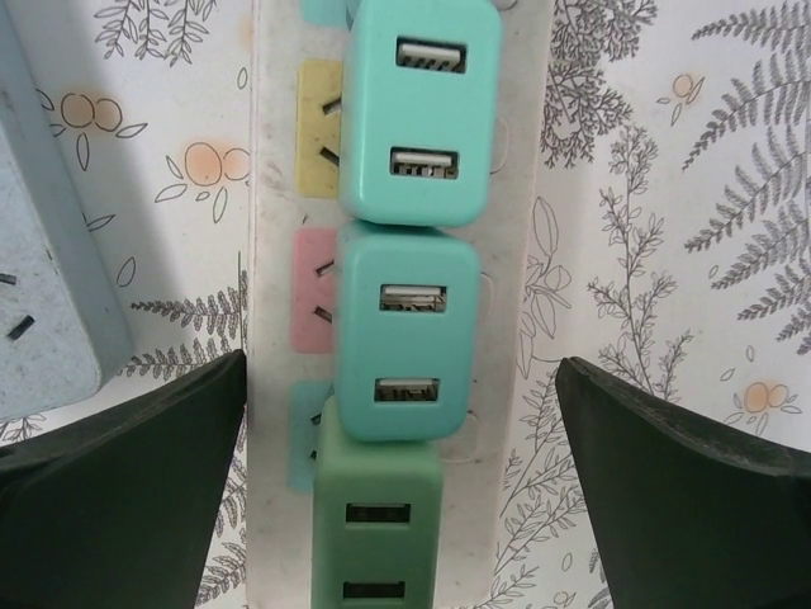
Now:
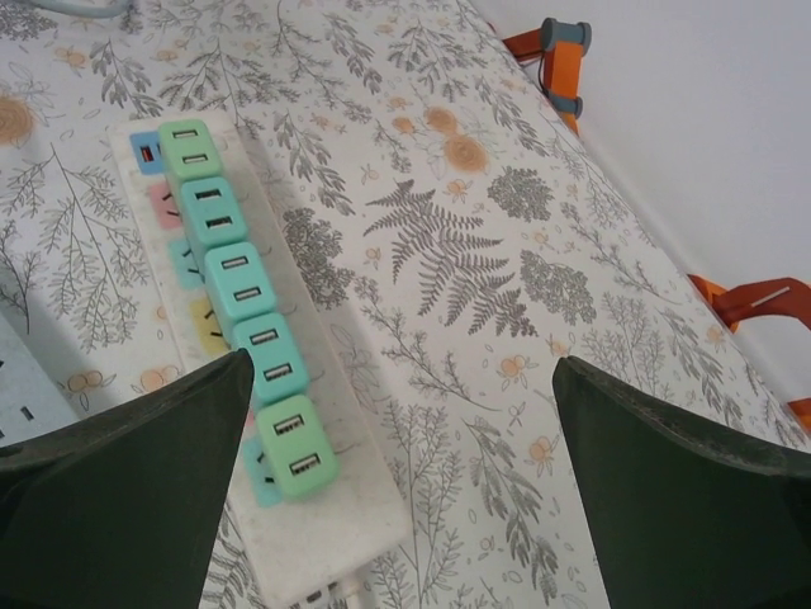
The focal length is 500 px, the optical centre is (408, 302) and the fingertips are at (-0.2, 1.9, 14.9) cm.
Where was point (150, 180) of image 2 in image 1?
out of view
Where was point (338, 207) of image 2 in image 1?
out of view
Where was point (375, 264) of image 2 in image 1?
[676, 111]
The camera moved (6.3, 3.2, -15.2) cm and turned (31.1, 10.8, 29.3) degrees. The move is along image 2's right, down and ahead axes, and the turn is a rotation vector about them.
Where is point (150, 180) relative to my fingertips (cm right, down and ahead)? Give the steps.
In image 1: out of view, so can't triangulate
Depth by eye ≈ 30.3 cm
Right of the camera ≈ -15.8 cm
Down from the camera ≈ -7.4 cm
From the fingertips = (right, down, depth) - fingertips = (-15.8, -7.4, 30.3) - (-0.2, 1.9, 14.9) = (-15.6, -9.3, 15.4) cm
Would the fingertips close on that exact spot? no
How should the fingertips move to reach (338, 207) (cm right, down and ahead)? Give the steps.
In image 1: out of view, so can't triangulate
Depth by eye ≈ 37.0 cm
Right of the camera = (x - centre x) × depth / focal length = (338 - 408) × 37.0 / 500 = -5.2 cm
Down from the camera = (y - centre y) × depth / focal length = (207 - 302) × 37.0 / 500 = -7.0 cm
From the fingertips = (right, down, depth) - fingertips = (-5.2, -7.0, 37.0) - (-0.2, 1.9, 14.9) = (-5.0, -8.9, 22.1) cm
Would the fingertips close on that exact spot? no
